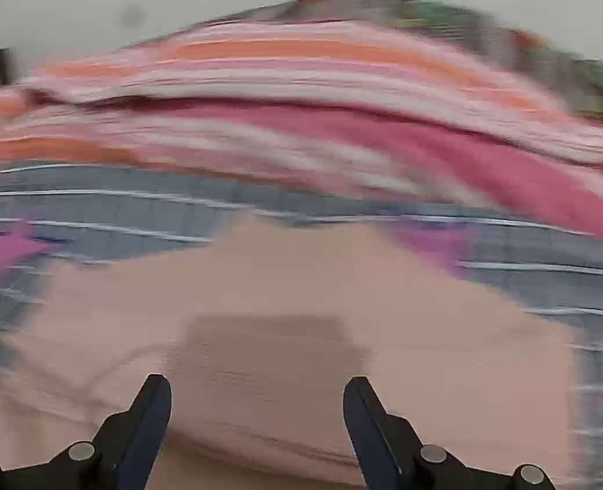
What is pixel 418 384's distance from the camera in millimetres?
192

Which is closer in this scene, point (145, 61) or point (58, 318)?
point (58, 318)

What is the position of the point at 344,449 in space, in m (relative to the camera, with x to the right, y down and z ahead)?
(0.024, 0.099, 0.154)

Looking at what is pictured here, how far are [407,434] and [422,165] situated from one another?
0.264 metres

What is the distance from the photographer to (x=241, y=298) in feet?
0.815

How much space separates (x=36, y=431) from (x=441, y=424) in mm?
228

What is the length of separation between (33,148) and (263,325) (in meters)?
0.444

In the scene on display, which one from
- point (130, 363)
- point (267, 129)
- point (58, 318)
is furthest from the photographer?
point (267, 129)

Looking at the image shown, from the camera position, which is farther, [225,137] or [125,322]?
[225,137]

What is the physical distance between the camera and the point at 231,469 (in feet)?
0.460

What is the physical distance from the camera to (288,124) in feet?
1.060

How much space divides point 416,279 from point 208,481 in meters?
0.202

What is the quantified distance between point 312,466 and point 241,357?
0.082 m

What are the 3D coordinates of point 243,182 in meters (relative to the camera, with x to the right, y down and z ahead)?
(-0.053, -0.060, 0.332)

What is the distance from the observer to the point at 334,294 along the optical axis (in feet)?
0.834

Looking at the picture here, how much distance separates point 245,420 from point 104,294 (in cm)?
15.2

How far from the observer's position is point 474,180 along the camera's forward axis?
0.288 metres

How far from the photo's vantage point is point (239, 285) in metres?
0.260

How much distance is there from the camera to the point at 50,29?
0.660 m

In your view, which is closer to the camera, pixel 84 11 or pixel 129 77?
pixel 129 77

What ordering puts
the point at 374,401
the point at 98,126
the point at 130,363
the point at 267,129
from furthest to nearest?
1. the point at 98,126
2. the point at 267,129
3. the point at 130,363
4. the point at 374,401

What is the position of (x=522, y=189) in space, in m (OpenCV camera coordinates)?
(0.198, -0.055, 0.274)

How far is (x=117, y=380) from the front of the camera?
178 millimetres
